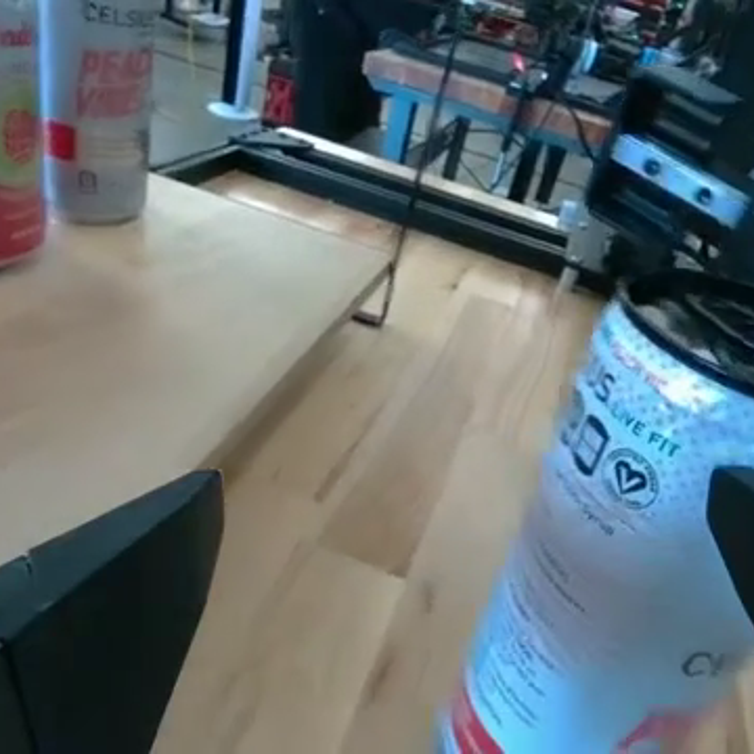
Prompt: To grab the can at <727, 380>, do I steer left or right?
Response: The lateral correction needed for the can at <727, 380> is to the right.

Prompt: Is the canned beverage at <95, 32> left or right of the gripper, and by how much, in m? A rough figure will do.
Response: The TCP must translate sideways to align with the canned beverage at <95, 32>, by 0.15 meters to the left.

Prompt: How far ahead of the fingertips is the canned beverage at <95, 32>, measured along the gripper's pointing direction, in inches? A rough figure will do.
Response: Only counting the approach direction, the canned beverage at <95, 32> is forward of the fingertip plane by 9 inches.

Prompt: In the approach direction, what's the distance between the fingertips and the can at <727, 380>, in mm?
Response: Looking down the gripper's axis, the fingertips are behind the can at <727, 380> by 7 millimeters.

